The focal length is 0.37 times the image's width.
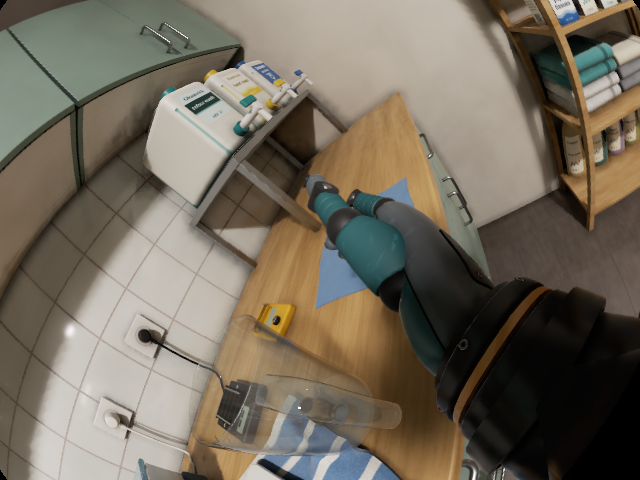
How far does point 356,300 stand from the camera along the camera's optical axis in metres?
0.316

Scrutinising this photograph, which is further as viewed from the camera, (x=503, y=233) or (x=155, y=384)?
(x=503, y=233)

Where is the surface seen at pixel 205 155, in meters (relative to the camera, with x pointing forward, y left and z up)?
(0.473, 0.260, 0.192)

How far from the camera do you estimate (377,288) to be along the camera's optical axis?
0.326 feet

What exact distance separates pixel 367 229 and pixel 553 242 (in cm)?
127.3

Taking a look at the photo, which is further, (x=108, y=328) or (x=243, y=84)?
(x=243, y=84)

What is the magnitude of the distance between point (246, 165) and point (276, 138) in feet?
2.294

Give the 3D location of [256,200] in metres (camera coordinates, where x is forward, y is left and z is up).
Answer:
(0.876, 0.242, 0.151)

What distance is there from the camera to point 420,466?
0.120m

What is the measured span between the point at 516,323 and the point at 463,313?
20 mm

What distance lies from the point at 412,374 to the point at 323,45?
1.017 metres

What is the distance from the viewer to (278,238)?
732mm

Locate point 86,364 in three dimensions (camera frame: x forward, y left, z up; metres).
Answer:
(0.299, 0.537, -0.286)

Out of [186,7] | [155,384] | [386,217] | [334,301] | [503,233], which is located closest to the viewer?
[386,217]

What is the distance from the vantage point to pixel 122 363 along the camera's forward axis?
1.212 feet

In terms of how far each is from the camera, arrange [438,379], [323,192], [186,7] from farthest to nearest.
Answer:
[186,7] → [323,192] → [438,379]

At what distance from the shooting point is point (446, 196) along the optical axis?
1.983 feet

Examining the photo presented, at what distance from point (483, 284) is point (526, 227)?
1.327m

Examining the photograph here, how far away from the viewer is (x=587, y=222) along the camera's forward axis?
584 millimetres

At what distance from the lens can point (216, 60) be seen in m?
0.660

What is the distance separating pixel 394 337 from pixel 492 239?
1.203 meters

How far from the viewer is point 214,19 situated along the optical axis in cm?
62.7

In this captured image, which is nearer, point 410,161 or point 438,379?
point 438,379
